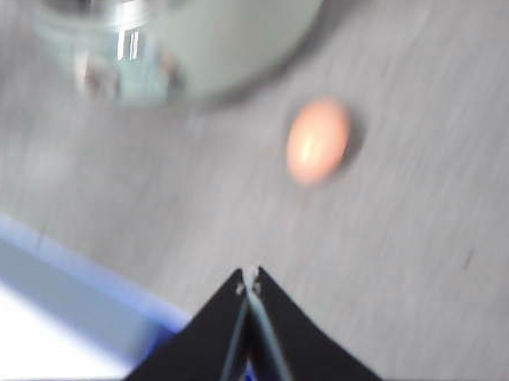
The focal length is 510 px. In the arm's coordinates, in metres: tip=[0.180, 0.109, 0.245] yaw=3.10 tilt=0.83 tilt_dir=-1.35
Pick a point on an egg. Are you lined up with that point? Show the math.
Egg: at (321, 129)
Where the gripper would land if lowered vertically: (343, 362)
Offset right in the image ≈ -0.001 m
Offset up in the image ≈ 0.156 m
Image right, in the arm's axes = (cos(yaw), sin(yaw)) = (cos(3.10), sin(3.10)) = (-0.999, 0.042)
Image up, in the arm's axes = (-sin(yaw), cos(yaw)) = (-0.042, -0.999)
Move = offset right × image right + offset up × image up = -0.001 × (-0.999, 0.042) + 0.156 × (-0.042, -0.999) = (-0.006, -0.156) m
New position = tip + move = (0.180, 0.109) + (-0.006, -0.156) = (0.174, -0.047) m
Length of the move = √((-0.006)² + (-0.156)²) = 0.156 m
Lined up (within 0.02 m)? 0.156 ≥ 0.02, so no
